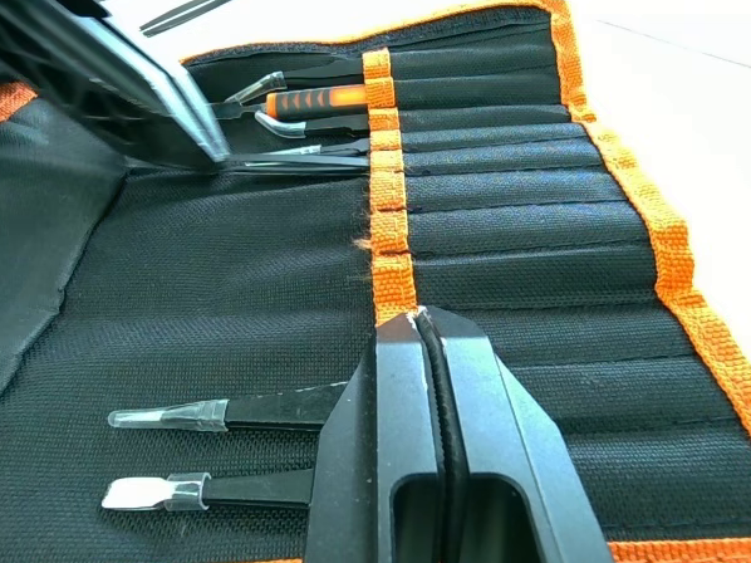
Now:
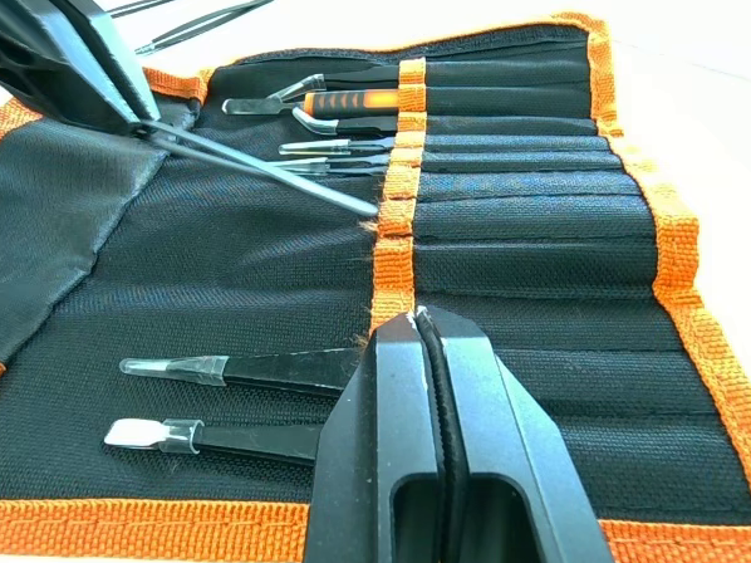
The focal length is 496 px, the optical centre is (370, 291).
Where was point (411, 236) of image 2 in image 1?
[408, 253]
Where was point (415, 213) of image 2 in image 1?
[408, 227]
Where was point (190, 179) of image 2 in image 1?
[157, 197]
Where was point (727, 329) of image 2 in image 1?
[739, 332]
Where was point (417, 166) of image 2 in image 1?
[400, 171]
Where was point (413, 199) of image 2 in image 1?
[403, 210]
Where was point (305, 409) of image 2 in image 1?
hidden
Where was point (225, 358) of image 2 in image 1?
[225, 402]
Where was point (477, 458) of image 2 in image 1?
on the gripper
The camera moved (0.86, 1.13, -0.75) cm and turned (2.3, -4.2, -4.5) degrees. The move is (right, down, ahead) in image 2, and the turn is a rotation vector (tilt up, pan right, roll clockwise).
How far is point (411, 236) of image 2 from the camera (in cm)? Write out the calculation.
In image 1: (408, 253)
Lens distortion: small
Without the rotation = (408, 253) rotated by (-2.3, 4.2, 4.5) degrees = (447, 277)
Parallax in y = 277 - 236 = 41 px
Pixels from centre = 277 - 291 = -14 px
Depth = (focal length × move down - pixels from centre × move ahead) / parallax = (496 × 1.13 - (-14) × (-0.75)) / 41 = (560.48 - 10.5) / 41 = 549.98 / 41 = 13.4 cm
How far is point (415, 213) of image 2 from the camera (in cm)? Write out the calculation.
In image 1: (408, 227)
Lens distortion: small
Without the rotation = (408, 227) rotated by (-2.3, 4.2, 4.5) degrees = (449, 251)
Parallax in y = 251 - 213 = 38 px
Pixels from centre = 251 - 291 = -40 px
Depth = (focal length × move down - pixels from centre × move ahead) / parallax = (496 × 1.13 - (-40) × (-0.75)) / 38 = (560.48 - 30) / 38 = 530.48 / 38 = 14.0 cm
